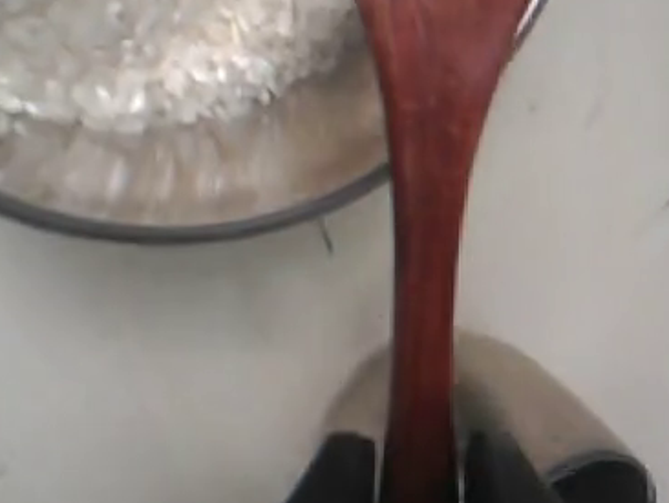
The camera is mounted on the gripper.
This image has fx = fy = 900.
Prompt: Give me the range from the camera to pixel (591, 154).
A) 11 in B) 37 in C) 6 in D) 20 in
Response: A)

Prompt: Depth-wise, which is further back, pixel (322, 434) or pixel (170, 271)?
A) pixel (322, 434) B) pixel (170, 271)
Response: A)

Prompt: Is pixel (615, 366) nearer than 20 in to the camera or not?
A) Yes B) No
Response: A)

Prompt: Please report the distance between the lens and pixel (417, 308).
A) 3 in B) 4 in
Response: B)

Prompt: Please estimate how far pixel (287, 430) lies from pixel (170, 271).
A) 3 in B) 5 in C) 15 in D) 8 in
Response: A)

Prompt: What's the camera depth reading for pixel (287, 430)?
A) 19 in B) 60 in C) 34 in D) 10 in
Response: D)

